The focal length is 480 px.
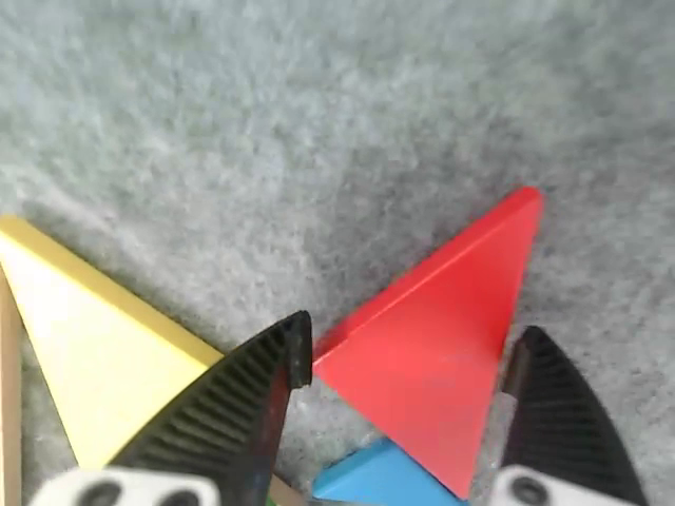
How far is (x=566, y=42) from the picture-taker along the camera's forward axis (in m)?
0.091

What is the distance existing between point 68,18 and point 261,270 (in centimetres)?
6.5

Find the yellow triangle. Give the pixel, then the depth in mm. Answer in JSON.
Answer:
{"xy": [95, 354], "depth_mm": 126}

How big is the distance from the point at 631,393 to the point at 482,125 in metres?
0.089

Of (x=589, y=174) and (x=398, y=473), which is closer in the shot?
(x=589, y=174)

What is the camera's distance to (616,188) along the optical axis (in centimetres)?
10.4

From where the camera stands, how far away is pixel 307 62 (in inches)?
3.75

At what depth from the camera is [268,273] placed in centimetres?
11.8

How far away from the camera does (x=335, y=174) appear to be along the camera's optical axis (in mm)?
106

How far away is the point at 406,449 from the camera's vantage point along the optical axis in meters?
0.132

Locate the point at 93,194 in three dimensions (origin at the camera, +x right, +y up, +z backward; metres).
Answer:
(-0.055, 0.012, -0.111)

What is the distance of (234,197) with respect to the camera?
0.359 feet

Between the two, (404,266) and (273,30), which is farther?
(404,266)

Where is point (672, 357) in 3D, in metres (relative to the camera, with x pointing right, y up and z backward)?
(0.089, -0.029, -0.125)

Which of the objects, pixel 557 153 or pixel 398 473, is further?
pixel 398 473

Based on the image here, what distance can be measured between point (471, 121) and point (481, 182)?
0.014m

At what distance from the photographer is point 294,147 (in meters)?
0.103

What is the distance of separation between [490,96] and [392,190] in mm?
27

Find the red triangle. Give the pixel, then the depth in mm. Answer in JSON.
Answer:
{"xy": [443, 328], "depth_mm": 113}
